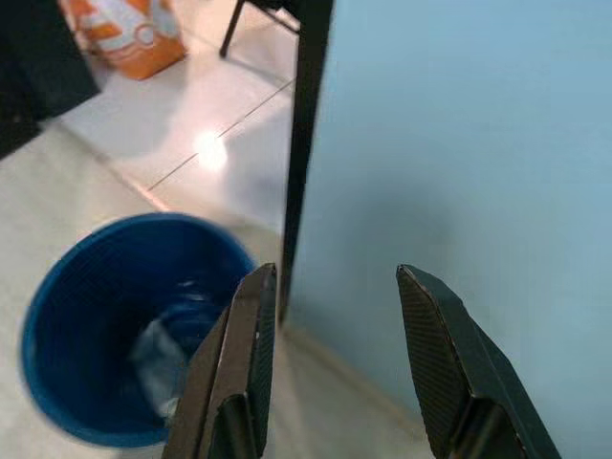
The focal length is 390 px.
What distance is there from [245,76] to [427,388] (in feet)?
3.805

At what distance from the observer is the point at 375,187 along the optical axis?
29.9 cm

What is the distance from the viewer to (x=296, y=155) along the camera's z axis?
0.338 metres

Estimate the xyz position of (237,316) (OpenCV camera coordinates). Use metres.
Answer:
(-0.015, 0.019, 0.082)

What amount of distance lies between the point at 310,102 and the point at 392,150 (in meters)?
0.070

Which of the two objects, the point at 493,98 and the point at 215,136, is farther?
the point at 215,136

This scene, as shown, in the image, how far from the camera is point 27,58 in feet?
2.795

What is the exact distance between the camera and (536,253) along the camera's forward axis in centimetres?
24.3

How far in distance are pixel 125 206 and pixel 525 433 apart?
94.9 centimetres

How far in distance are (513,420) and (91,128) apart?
1127mm

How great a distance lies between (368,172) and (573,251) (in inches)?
5.46

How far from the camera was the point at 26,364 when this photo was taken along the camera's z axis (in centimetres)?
45.0

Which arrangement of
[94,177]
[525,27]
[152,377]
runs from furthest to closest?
[94,177] → [152,377] → [525,27]

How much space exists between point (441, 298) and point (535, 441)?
0.102 feet

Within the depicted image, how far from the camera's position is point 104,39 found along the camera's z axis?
0.974 meters

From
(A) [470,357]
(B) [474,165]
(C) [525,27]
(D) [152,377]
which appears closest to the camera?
(A) [470,357]

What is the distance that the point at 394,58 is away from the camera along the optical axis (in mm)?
213

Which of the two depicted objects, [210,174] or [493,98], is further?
[210,174]

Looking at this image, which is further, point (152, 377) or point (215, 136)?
point (215, 136)

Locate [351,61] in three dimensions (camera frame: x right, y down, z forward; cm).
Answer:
(2.7, -9.9, 23.2)

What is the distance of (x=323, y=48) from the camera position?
0.785 feet

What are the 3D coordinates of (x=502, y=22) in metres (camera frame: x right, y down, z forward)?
(0.086, -0.089, 0.169)

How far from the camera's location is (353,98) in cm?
25.2
